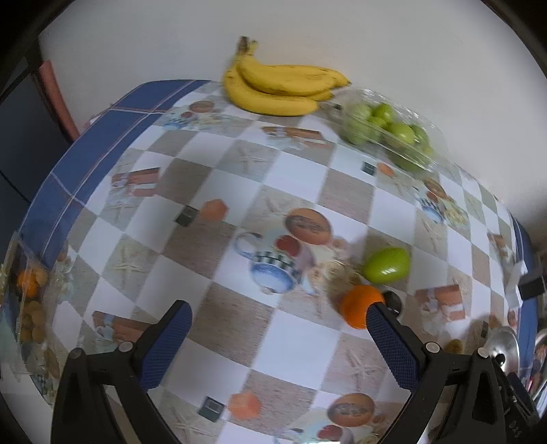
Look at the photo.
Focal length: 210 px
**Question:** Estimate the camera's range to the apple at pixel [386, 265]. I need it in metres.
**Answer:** 0.176 m

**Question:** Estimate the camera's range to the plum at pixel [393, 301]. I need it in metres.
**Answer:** 0.172 m

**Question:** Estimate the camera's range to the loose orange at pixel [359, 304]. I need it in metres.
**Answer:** 0.157 m

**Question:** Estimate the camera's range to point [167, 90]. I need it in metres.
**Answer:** 0.348 m

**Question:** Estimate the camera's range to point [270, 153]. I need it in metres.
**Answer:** 0.259 m

